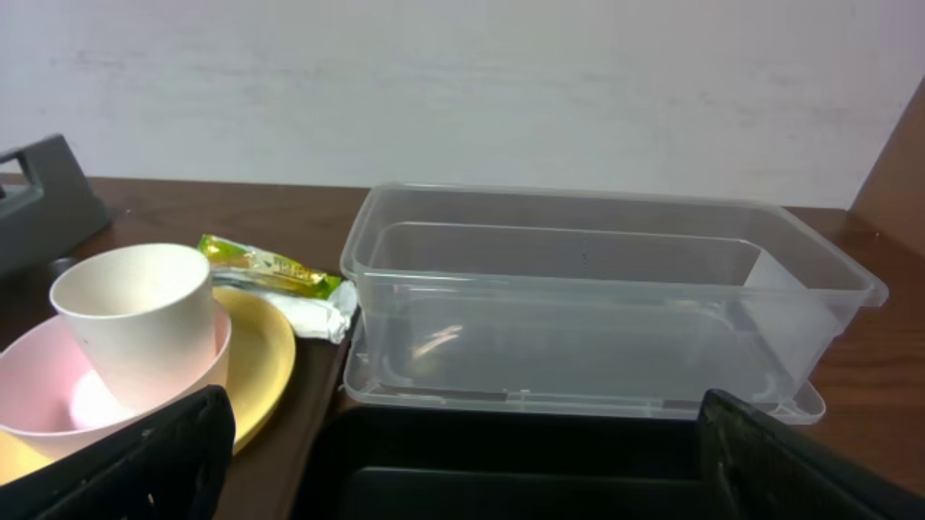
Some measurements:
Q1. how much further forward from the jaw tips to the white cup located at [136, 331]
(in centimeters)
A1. ~12.6 cm

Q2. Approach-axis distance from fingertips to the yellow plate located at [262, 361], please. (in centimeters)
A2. ~18.3 cm

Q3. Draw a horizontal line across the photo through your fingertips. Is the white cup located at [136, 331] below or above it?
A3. above

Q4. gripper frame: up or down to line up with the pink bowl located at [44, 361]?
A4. down

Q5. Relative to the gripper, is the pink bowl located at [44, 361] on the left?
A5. yep

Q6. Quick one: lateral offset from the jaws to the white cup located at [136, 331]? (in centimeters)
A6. left by 16.4 cm

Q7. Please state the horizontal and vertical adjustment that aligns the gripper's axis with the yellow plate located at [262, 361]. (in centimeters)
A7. left by 13.2 cm, down by 12.2 cm

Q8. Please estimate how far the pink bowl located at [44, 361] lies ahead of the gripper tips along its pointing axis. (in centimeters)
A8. ~14.9 cm

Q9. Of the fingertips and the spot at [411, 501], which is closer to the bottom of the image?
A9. the spot at [411, 501]

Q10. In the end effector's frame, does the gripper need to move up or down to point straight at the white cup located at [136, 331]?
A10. down

